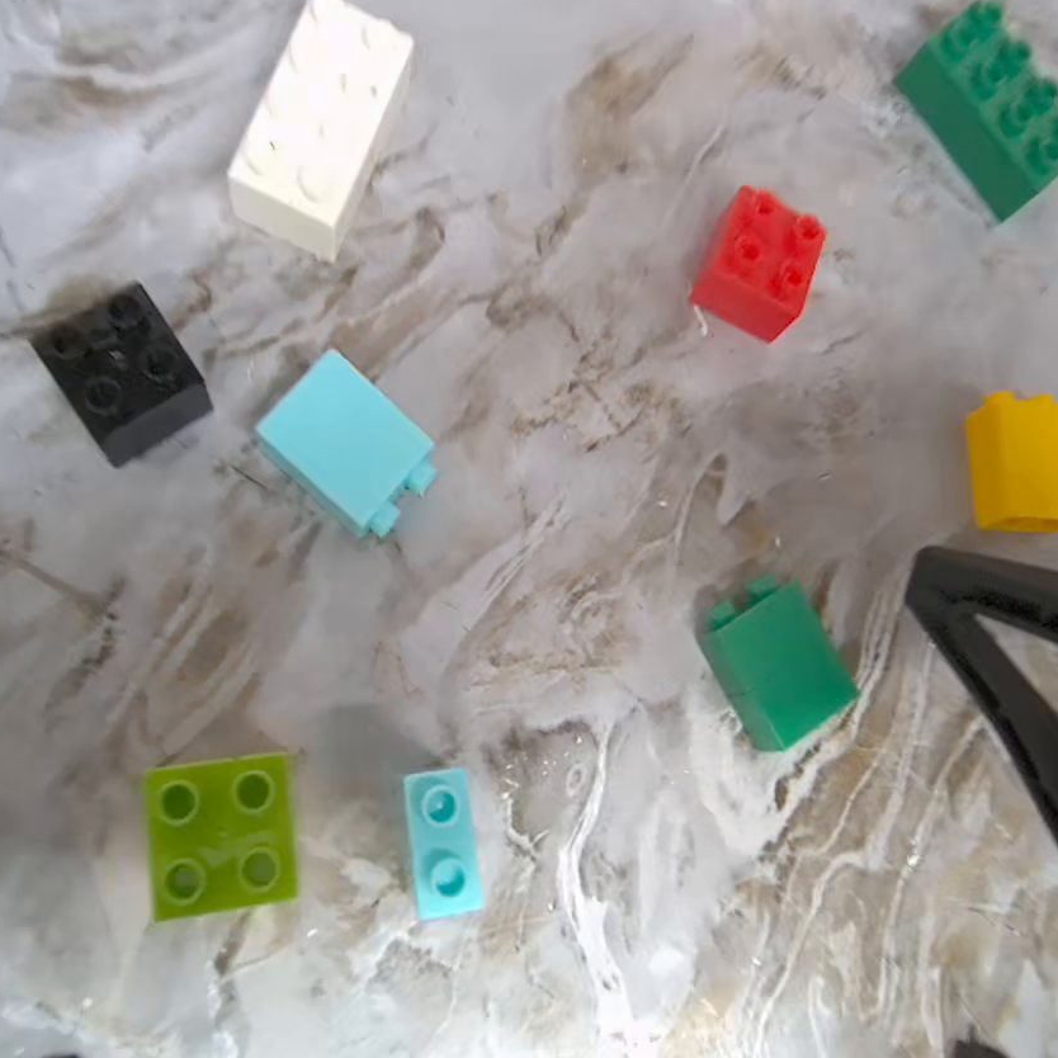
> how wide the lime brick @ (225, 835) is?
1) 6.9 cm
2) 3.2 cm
2)
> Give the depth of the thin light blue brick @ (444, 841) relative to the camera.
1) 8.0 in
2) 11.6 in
1)
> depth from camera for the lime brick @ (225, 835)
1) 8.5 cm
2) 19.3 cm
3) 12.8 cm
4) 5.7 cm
2)
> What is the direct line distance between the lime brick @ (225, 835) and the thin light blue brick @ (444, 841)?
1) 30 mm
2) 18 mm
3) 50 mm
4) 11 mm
3)
